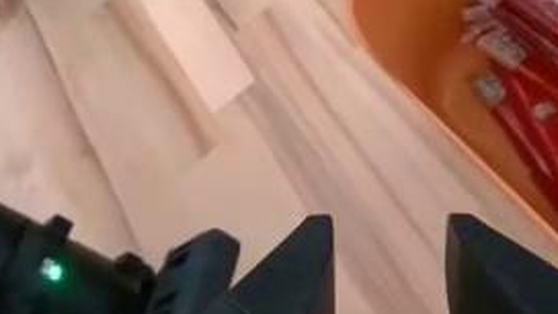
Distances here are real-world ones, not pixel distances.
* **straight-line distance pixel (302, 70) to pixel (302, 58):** 0.010 meters
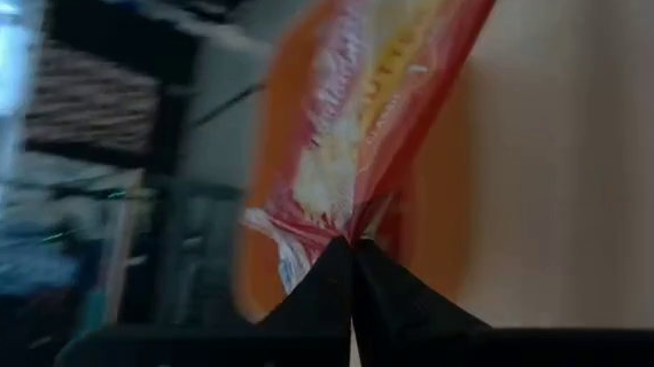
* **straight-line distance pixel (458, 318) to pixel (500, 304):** 0.230 meters
